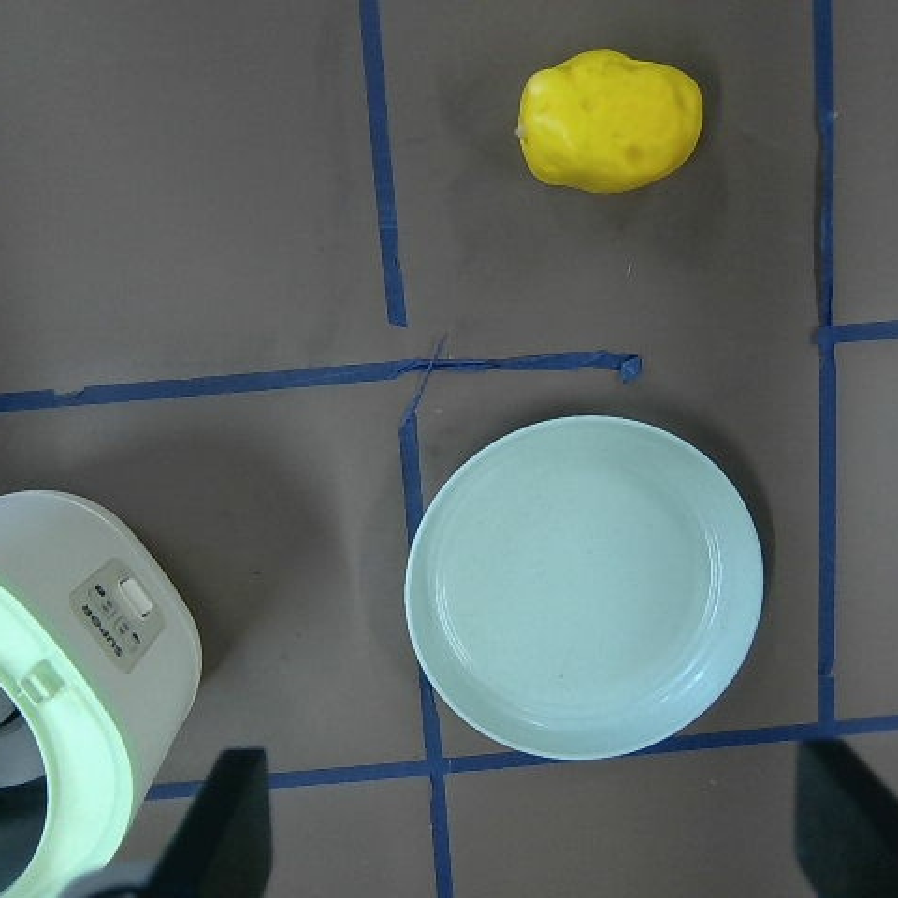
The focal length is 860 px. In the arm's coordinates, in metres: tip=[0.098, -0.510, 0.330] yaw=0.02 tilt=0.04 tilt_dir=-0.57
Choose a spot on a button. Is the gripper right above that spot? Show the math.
Button: pixel (131, 590)
Where the gripper would land: (469, 490)
Offset right in the picture ≈ -0.165 m
Offset up in the picture ≈ -0.036 m
Picture right, in the arm's axes = (cos(yaw), sin(yaw)) = (cos(0.02), sin(0.02)) = (1.000, 0.020)
Picture up, in the arm's axes = (-sin(yaw), cos(yaw)) = (-0.020, 1.000)
Move = offset right × picture right + offset up × picture up = -0.165 × (1.000, 0.020) + (-0.036) × (-0.020, 1.000) = (-0.164, -0.039) m
New position = tip + move = (0.098, -0.510) + (-0.164, -0.039) = (-0.066, -0.549) m
Length of the move = √((-0.164)² + (-0.039)²) = 0.169 m
Lined up (within 0.02 m)? 0.169 ≥ 0.02, so no
